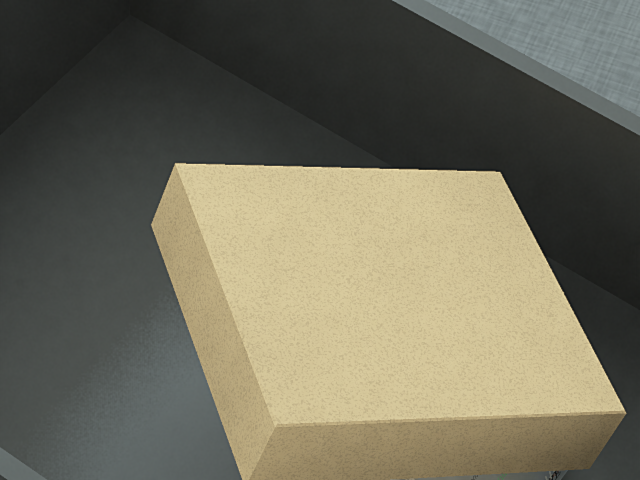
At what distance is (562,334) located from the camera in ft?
2.680

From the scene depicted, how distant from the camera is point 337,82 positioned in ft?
3.200

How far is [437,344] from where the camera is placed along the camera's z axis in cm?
78.7

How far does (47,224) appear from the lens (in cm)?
97.0

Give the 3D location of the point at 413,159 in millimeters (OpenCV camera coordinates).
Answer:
(46, -40, 980)

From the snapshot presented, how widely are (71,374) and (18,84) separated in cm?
16.1

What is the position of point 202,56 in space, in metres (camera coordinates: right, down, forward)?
(-0.061, -0.096, 1.036)

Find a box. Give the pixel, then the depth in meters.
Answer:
(379, 324), 0.784 meters

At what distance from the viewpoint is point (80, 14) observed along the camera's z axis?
1008 millimetres

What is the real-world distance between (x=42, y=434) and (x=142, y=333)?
0.229 feet

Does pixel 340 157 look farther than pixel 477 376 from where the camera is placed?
Yes

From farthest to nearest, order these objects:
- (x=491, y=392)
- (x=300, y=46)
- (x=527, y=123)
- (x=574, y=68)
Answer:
(x=574, y=68) > (x=300, y=46) > (x=527, y=123) > (x=491, y=392)

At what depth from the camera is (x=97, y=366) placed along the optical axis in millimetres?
923

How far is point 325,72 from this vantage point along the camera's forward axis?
97.6 centimetres

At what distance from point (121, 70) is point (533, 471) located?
0.344 m

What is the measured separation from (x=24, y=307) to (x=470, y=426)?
0.266 meters

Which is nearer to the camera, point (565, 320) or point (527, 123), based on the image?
point (565, 320)

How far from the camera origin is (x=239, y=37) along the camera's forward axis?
100.2 centimetres
